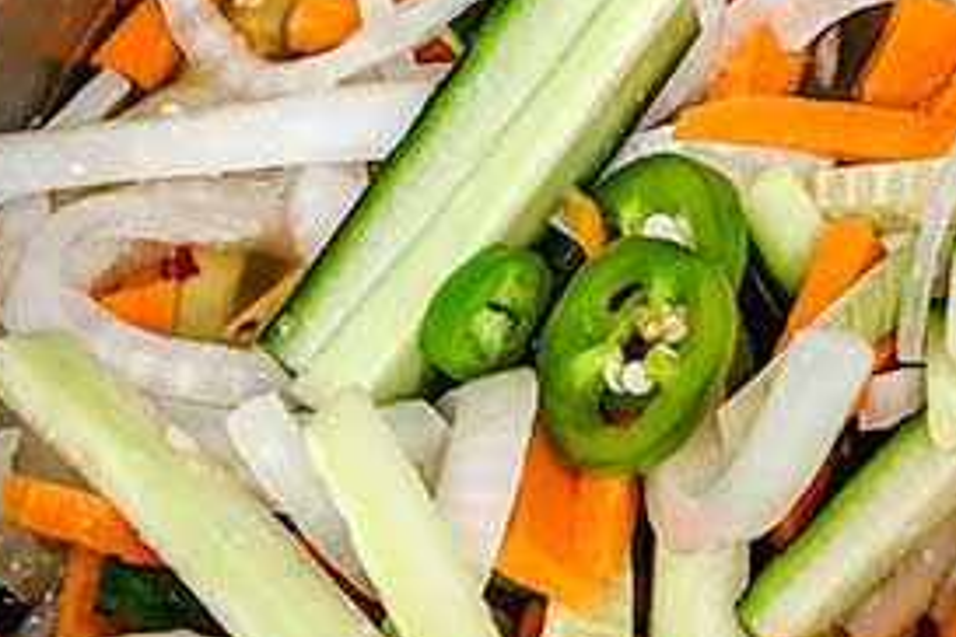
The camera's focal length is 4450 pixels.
Check whether the width of the jalapeno slice at (635,355) is under 1.5 cm.
(A) No (B) Yes
A
How distant is the carrot stick at (828,127) from the jalapeno slice at (635,355)?
(A) 5 cm (B) 3 cm
A
